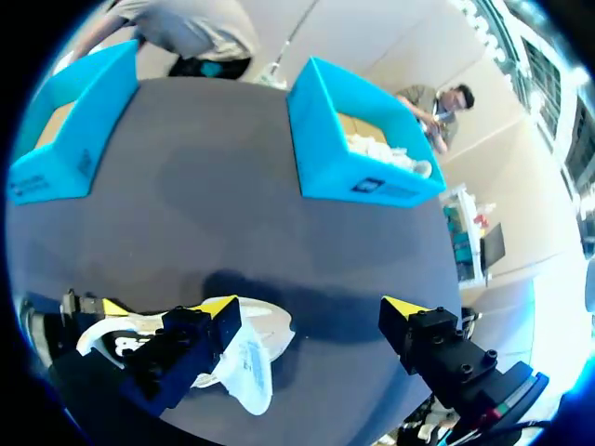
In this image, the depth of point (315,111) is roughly 30 cm.
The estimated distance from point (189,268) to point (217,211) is 10 cm.
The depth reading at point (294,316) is 29 cm.
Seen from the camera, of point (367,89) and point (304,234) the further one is point (367,89).
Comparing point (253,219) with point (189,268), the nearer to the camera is point (189,268).
